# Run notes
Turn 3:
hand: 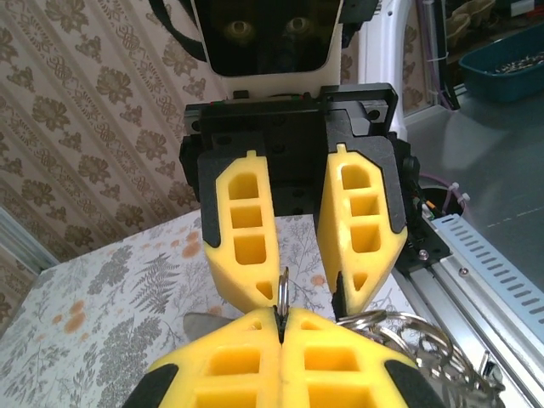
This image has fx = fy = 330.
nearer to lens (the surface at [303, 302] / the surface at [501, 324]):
the surface at [501, 324]
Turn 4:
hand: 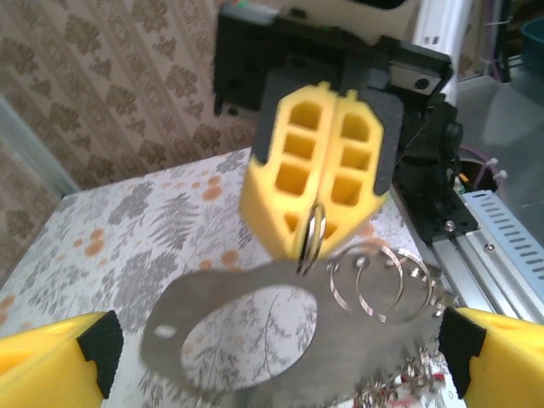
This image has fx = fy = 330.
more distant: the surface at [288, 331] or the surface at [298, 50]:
the surface at [288, 331]
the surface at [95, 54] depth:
65cm
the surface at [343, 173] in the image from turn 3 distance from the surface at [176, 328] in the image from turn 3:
45cm
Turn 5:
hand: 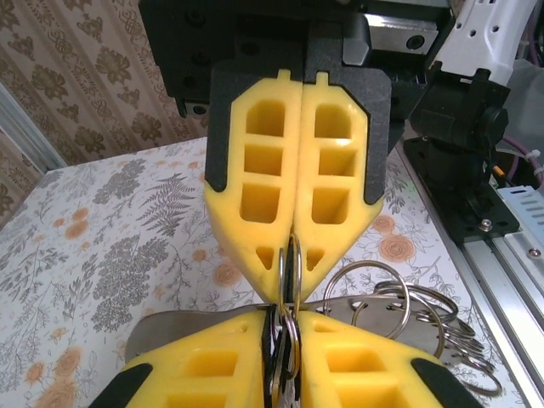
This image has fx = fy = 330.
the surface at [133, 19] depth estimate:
58cm
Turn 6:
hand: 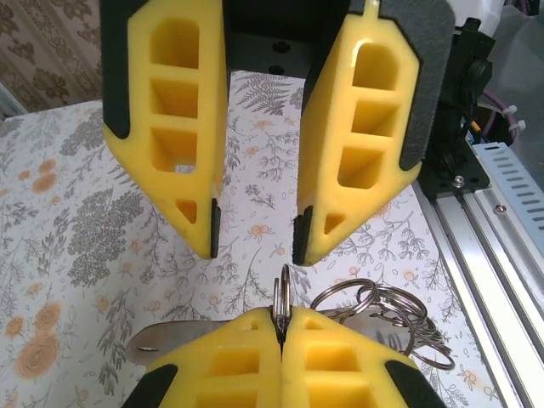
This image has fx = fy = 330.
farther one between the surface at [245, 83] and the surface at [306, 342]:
the surface at [245, 83]
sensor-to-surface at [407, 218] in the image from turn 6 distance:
37cm
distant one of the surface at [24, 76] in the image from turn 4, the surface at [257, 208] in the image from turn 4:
the surface at [24, 76] in the image from turn 4
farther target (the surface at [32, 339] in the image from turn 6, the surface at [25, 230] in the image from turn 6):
the surface at [25, 230] in the image from turn 6
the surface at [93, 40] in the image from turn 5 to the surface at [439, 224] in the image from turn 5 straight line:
65cm
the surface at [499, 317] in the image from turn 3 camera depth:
35cm
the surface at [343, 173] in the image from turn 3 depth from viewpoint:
13cm
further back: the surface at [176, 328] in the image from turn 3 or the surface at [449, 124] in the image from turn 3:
the surface at [449, 124] in the image from turn 3
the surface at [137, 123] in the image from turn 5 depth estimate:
72cm
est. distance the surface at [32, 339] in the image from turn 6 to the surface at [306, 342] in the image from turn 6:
41cm
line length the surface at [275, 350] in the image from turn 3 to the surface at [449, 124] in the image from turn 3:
72cm
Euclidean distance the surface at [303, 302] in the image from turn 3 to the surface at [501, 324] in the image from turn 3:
23cm
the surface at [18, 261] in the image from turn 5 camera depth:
52cm
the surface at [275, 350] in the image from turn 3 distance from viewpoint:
7cm
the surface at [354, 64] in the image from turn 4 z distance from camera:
12cm
